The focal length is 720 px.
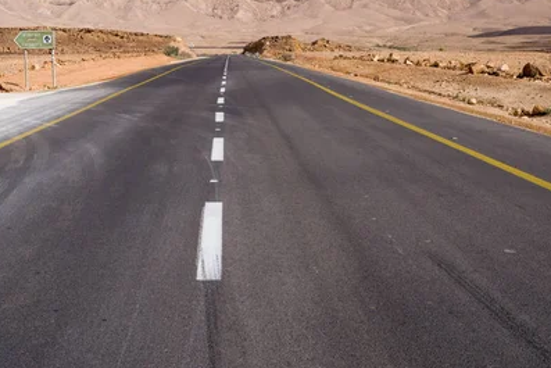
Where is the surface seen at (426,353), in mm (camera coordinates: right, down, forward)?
(797, 895, 3956)

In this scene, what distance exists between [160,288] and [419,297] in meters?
1.68

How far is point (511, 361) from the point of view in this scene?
389 cm

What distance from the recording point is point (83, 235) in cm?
602

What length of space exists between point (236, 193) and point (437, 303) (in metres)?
3.44

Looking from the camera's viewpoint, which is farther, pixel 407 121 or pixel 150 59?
pixel 150 59

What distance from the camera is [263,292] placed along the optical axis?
4.78 m

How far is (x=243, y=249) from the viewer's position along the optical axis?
5.71 meters

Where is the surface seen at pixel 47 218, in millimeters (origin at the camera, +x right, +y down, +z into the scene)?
(-2095, 322, 6552)

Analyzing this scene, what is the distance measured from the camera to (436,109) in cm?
1810

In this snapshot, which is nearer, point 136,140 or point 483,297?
point 483,297

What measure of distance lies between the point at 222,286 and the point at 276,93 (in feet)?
56.5

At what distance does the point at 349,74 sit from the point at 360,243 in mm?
32027

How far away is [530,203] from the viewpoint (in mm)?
7568

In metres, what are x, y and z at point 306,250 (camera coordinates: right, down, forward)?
(0.24, 0.52, 5.72)

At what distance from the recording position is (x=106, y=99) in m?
19.7

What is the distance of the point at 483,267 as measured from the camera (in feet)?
17.7

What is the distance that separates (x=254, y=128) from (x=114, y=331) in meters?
9.55

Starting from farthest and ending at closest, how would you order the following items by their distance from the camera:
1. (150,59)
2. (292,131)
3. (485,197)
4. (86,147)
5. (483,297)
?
1. (150,59)
2. (292,131)
3. (86,147)
4. (485,197)
5. (483,297)

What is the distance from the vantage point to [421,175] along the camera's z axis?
8930mm

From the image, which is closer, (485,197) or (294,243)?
(294,243)

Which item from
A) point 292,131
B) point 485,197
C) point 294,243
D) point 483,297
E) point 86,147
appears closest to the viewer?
point 483,297

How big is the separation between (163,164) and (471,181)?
3.84m
